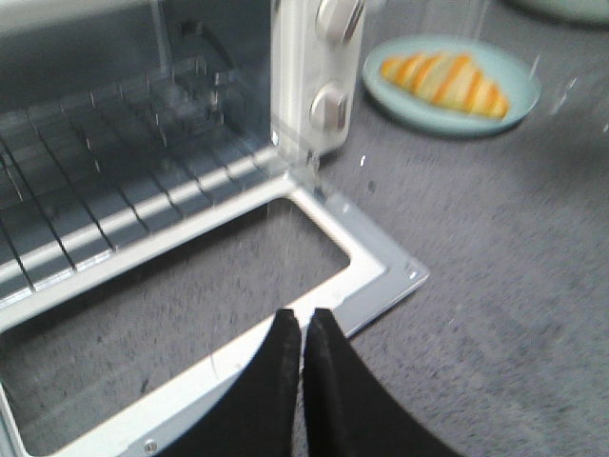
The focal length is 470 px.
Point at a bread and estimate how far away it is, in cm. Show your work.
Position in the image: (447, 80)
Endpoints: (381, 65), (501, 90)
Span in pixels = √((501 - 381)² + (90 - 65)²) = 123 px
Physical span ≈ 14.5 cm
Depth = focal length × physical span / span in pixels = 470 × 14.5 / 123 = 55.4 cm
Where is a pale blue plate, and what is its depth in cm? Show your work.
Position in the image: (515, 76)
Endpoints: (365, 66), (534, 105)
Span in pixels = √((534 - 365)² + (105 - 66)²) = 173 px
Physical span ≈ 20.1 cm
Depth = focal length × physical span / span in pixels = 470 × 20.1 / 173 = 54.6 cm
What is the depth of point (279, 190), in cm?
37.6
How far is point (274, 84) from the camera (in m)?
0.368
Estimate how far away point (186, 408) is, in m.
0.255
